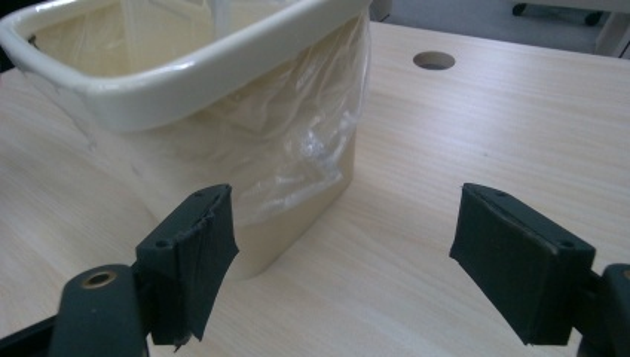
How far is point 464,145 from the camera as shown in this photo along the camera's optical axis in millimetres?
291

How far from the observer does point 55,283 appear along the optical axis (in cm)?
22.2

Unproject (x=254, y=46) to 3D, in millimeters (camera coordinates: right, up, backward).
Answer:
(-23, 51, -124)

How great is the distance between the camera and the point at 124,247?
239 mm

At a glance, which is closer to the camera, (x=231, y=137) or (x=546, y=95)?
(x=231, y=137)

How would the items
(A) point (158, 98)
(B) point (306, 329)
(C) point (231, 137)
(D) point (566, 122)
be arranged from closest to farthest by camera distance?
1. (A) point (158, 98)
2. (C) point (231, 137)
3. (B) point (306, 329)
4. (D) point (566, 122)

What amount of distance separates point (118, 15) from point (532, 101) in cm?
37.6

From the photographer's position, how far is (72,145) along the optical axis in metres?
0.326

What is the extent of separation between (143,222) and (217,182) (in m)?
0.142

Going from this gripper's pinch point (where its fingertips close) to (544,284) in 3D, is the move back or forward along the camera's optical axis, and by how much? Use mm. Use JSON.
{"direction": "back", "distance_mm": 46}

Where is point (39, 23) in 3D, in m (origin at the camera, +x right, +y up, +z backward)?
(-0.161, 0.091, -0.188)

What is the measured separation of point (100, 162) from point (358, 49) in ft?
0.869

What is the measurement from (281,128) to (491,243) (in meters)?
0.107

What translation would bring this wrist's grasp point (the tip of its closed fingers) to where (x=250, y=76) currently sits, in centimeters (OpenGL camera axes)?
(-3.4, 4.7, -1.6)

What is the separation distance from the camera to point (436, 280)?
0.208 metres

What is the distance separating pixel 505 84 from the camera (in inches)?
13.91

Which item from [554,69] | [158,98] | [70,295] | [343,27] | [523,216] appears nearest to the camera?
[70,295]

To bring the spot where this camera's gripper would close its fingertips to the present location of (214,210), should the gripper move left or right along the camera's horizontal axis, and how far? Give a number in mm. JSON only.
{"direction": "left", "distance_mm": 34}

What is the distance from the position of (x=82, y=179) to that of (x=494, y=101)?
1.333ft

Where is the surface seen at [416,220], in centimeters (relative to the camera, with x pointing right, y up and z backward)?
(7.6, -3.2, -24.0)

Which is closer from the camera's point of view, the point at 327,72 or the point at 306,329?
the point at 327,72

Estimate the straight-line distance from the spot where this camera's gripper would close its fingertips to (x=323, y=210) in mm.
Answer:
137

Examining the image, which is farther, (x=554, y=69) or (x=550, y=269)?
(x=554, y=69)

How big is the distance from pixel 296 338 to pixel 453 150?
0.670ft

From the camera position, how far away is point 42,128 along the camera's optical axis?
350 mm

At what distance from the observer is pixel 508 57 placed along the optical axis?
1.292 ft

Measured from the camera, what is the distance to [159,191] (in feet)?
0.511
